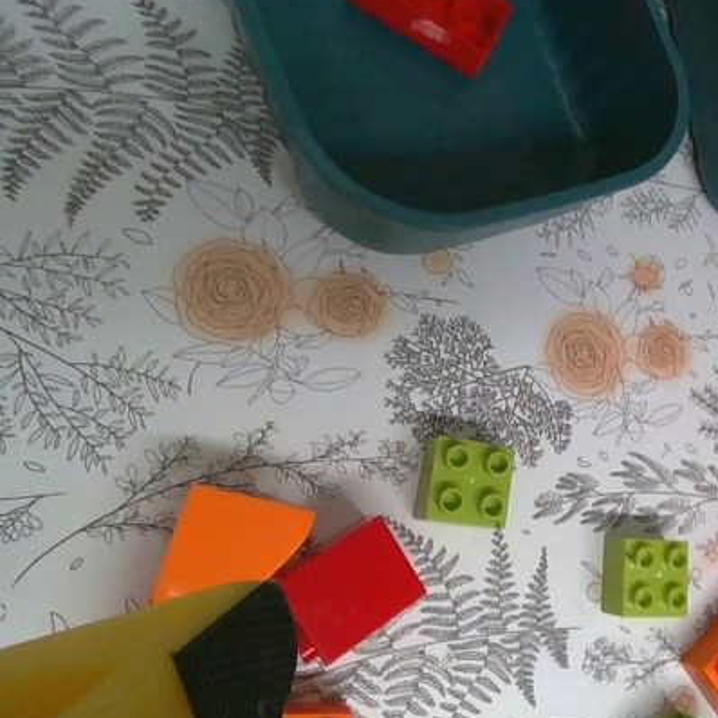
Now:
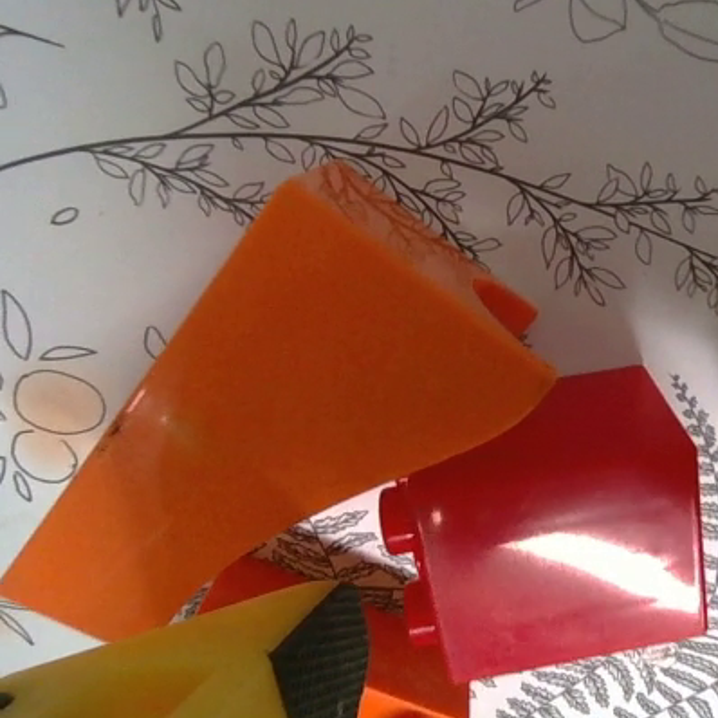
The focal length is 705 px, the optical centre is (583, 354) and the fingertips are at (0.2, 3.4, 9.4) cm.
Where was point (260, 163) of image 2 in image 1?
[162, 503]
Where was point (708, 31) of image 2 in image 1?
[327, 380]
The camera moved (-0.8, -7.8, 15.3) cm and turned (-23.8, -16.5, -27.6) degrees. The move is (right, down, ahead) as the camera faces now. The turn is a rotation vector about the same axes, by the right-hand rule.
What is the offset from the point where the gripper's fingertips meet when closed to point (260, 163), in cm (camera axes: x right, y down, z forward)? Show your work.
Match in image 1: (162, 503)
Lens distortion: small
Corrected for the turn = (162, 503) rotated by (23.8, 16.5, 27.6) degrees = (434, 62)
Parallax in x = 434 - 260 = 174 px
Pixels from centre = 434 - 583 = -149 px
Depth = (focal length · move right - pixels from centre · move ahead) / parallax = (705 · (-0.8) - (-149) · 15.3) / 174 = (-564 - (-2279.7)) / 174 = 1715.7 / 174 = 9.9 cm
Right of the camera = (x - centre x) · depth / focal length = (260 - 583) · 9.9 / 705 = -4.5 cm
Down from the camera = (y - centre y) · depth / focal length = (163 - 354) · 9.9 / 705 = -2.7 cm
Offset = (right, down, depth) - fingertips = (-4.5, -2.7, 9.9) - (0.2, 3.4, 9.4) = (-4.7, -6.1, 0.5) cm
Between the fingers? no
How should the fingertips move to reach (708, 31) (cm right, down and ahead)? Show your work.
Match in image 1: (327, 380)
Lens distortion: small
Corrected for the turn = (327, 380) rotated by (23.8, 16.5, 27.6) degrees = (612, 9)
Parallax in x = 612 - 708 = -96 px
Pixels from centre = 612 - 583 = 29 px
Depth = (focal length · move right - pixels from centre · move ahead) / parallax = (705 · (-0.8) - 29 · 15.3) / (-96) = (-564 - 443.7) / (-96) = -1007.7 / (-96) = 10.5 cm
Right of the camera = (x - centre x) · depth / focal length = (708 - 583) · 10.5 / 705 = 1.9 cm
Down from the camera = (y - centre y) · depth / focal length = (31 - 354) · 10.5 / 705 = -4.8 cm
Offset = (right, down, depth) - fingertips = (1.9, -4.8, 10.5) - (0.2, 3.4, 9.4) = (1.7, -8.2, 1.1) cm
Between the fingers? no
